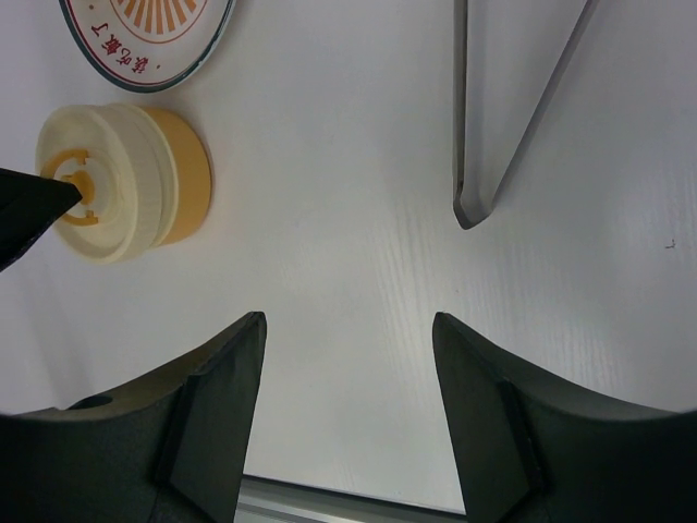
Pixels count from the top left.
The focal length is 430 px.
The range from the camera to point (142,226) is 307mm.
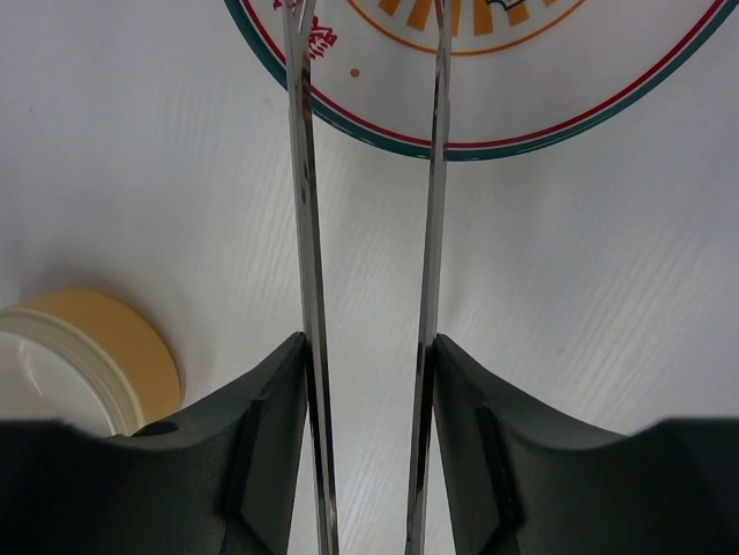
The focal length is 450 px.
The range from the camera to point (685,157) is 180mm.
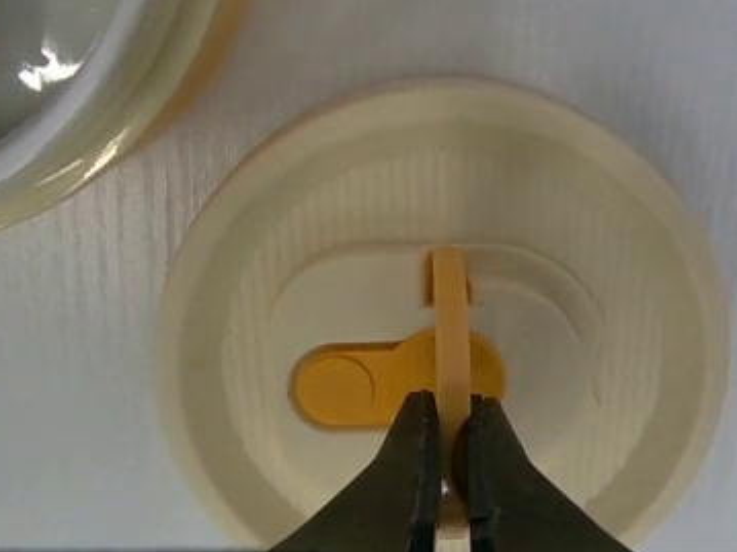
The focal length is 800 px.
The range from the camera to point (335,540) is 82mm.
